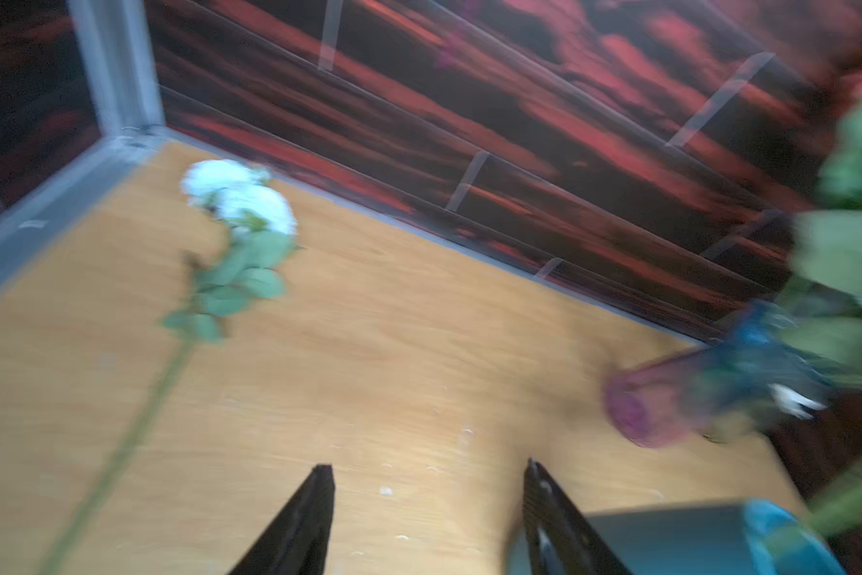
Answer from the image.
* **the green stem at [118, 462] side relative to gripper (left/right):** left
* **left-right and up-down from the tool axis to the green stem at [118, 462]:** 0.229 m to the left, 0.128 m down
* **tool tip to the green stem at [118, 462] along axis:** 0.102 m
